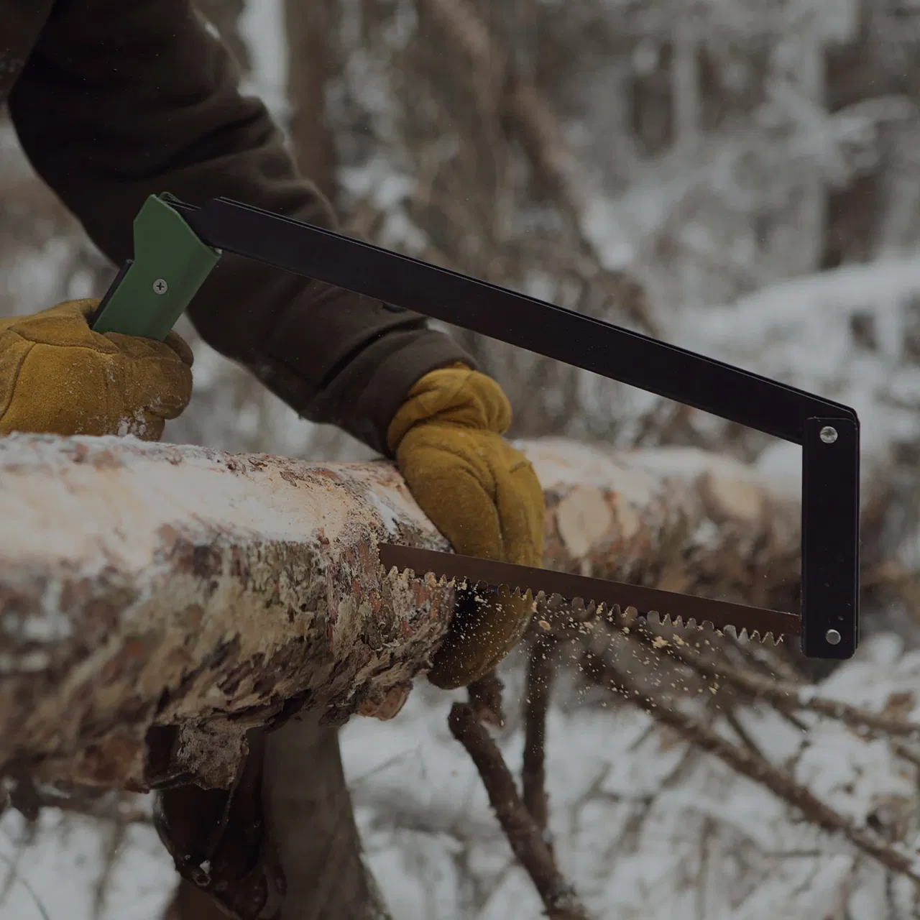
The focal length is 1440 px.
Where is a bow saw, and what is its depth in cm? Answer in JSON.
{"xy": [559, 338], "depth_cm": 97.0}
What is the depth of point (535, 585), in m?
1.029
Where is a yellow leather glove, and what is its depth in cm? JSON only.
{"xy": [470, 505], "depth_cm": 110.4}
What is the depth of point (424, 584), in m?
1.052
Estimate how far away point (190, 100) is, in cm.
119.6
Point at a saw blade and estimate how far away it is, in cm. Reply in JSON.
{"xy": [596, 591], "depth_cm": 102.5}
